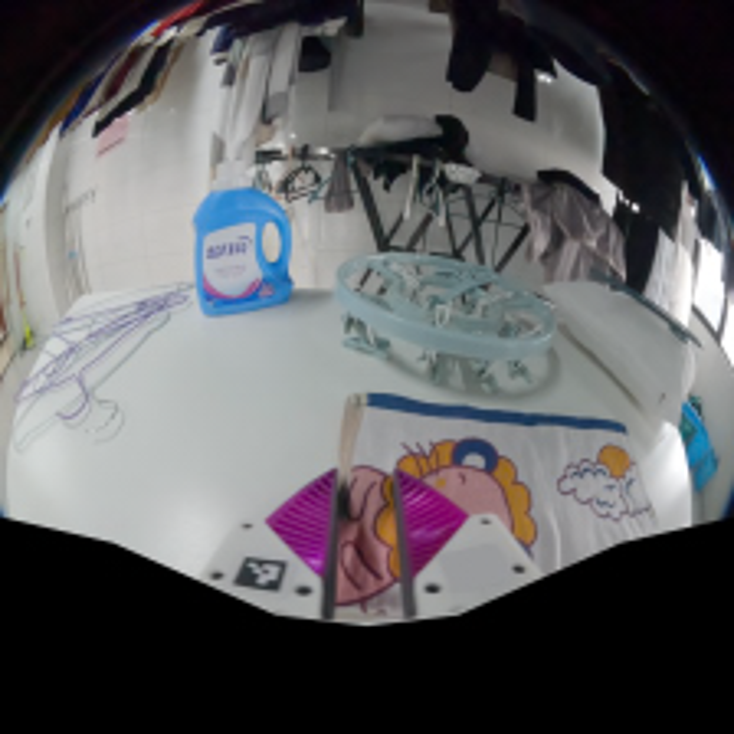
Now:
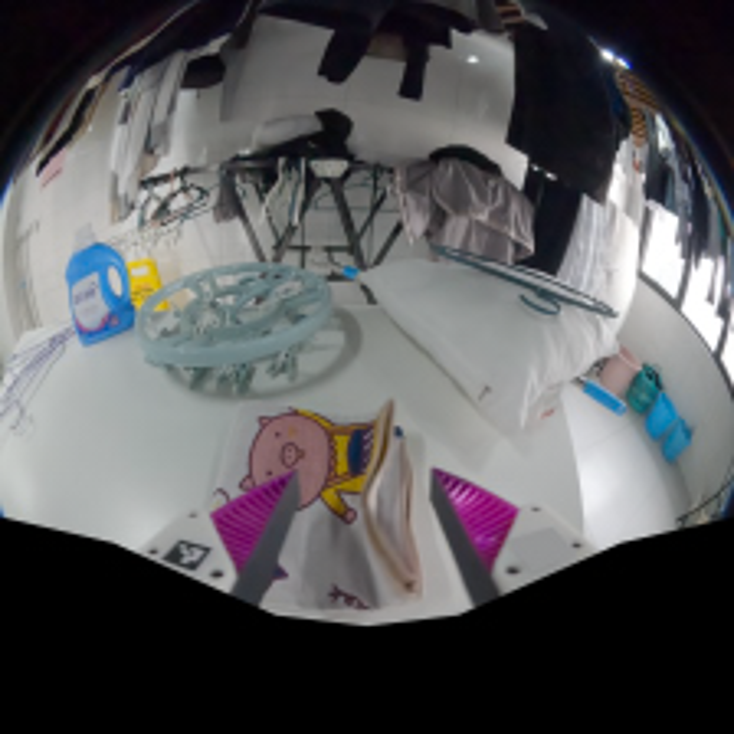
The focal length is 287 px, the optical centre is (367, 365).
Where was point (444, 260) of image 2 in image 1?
[609, 287]
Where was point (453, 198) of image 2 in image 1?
[570, 222]
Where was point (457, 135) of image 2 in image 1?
[551, 158]
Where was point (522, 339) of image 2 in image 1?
[677, 361]
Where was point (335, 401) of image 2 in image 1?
[571, 403]
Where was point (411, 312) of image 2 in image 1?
[606, 330]
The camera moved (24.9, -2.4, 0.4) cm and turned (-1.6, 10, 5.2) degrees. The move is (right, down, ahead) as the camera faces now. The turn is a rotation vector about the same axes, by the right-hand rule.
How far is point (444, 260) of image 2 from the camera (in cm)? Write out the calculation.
Match in image 1: (609, 287)
Lens distortion: too large to triangulate
Depth ≈ 43.9 cm
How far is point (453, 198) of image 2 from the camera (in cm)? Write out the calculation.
Match in image 1: (570, 222)
Lens distortion: too large to triangulate
Depth ≈ 82.0 cm
